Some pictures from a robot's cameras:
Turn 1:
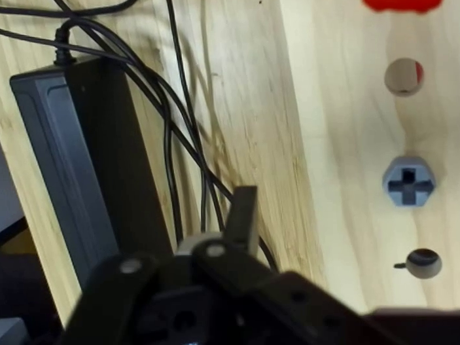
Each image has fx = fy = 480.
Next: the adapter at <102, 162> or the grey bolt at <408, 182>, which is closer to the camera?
grey bolt
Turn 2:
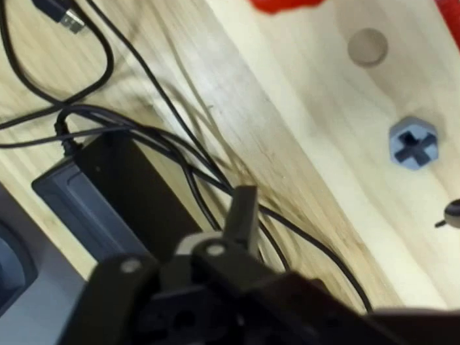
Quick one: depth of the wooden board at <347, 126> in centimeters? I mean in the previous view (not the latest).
18.6
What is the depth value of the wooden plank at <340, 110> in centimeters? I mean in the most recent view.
18.2
